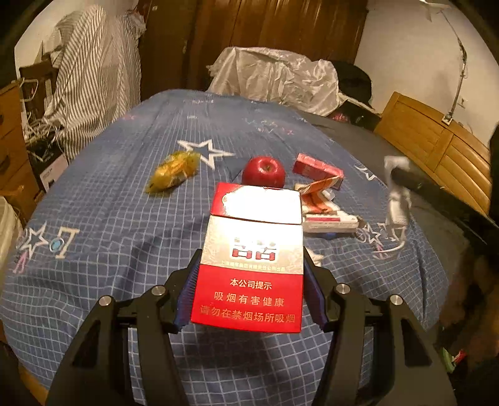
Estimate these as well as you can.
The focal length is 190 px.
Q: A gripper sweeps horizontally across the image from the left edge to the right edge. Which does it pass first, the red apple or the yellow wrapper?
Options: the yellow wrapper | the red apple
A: the yellow wrapper
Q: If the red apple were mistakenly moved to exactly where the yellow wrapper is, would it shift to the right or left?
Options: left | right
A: left
